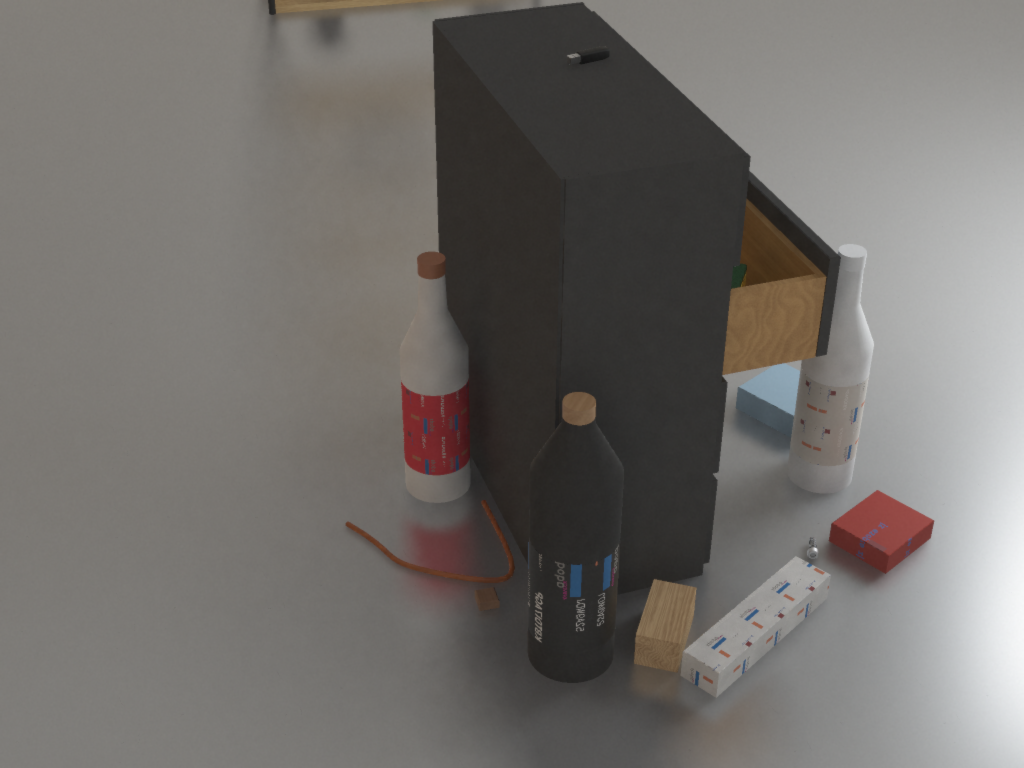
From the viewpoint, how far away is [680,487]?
153.7 centimetres

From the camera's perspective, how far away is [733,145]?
53.19 inches

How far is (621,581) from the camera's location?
1.583m

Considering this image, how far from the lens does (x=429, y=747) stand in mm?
1415

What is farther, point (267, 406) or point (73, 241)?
point (73, 241)

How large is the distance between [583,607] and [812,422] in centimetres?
41.4

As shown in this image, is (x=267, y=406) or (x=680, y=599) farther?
(x=267, y=406)

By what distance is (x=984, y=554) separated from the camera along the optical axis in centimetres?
164.9

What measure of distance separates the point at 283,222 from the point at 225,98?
497mm

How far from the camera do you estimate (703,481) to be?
60.74 inches

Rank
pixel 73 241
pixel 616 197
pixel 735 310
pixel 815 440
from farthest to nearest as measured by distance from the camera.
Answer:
pixel 73 241
pixel 815 440
pixel 735 310
pixel 616 197

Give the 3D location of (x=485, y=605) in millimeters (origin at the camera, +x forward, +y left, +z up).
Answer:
(1566, 28, -232)

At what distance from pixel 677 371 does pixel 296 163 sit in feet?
3.878

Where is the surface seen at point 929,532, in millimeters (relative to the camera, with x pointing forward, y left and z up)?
(1660, -464, -165)

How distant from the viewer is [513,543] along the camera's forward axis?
1.662 m

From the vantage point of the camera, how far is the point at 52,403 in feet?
6.179

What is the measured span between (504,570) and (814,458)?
385 millimetres
